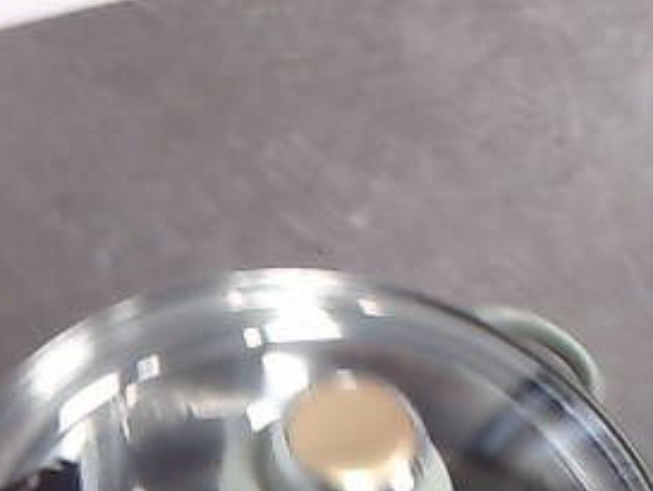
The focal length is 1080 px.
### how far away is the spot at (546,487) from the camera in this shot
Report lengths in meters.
0.417

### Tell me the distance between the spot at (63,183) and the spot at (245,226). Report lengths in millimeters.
110

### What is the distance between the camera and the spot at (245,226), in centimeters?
66.4

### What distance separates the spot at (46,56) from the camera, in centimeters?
76.8

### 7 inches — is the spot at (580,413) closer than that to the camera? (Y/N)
N.

